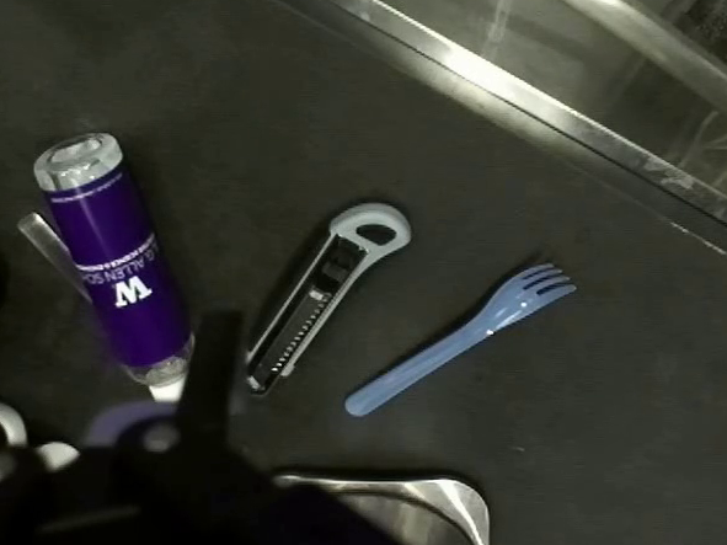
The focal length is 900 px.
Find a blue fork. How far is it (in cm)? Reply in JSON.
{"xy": [458, 342], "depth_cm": 60.9}
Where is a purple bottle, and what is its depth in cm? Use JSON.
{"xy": [112, 267], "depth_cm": 53.6}
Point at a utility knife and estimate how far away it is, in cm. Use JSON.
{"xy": [322, 298], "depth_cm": 58.4}
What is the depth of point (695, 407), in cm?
63.2
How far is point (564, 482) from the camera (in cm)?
67.7
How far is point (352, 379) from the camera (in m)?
0.645
